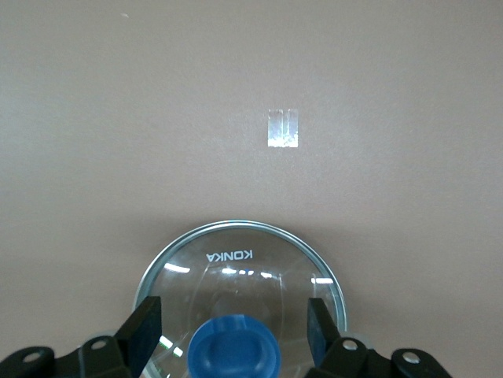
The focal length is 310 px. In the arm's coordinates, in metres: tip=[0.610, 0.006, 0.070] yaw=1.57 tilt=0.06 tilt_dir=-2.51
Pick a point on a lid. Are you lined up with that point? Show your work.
Lid: at (248, 268)
Going straight down, the gripper lands at: (245, 265)
Error right in the image ≈ 0.003 m
Error up in the image ≈ -0.002 m
Image right, in the arm's axes = (cos(yaw), sin(yaw)) = (cos(1.57), sin(1.57)) = (0.001, 1.000)
Image up, in the arm's axes = (-sin(yaw), cos(yaw)) = (-1.000, 0.001)
Move = error right * image right + error up * image up = 0.003 * (0.001, 1.000) + (-0.002) * (-1.000, 0.001) = (0.002, 0.003) m
New position = tip + move = (0.610, 0.006) + (0.002, 0.003) = (0.612, 0.009) m
Distance to move = sqrt(0.002^2 + 0.003^2) = 0.004 m
Lined up (within 0.02 m)? 0.004 < 0.02, so yes
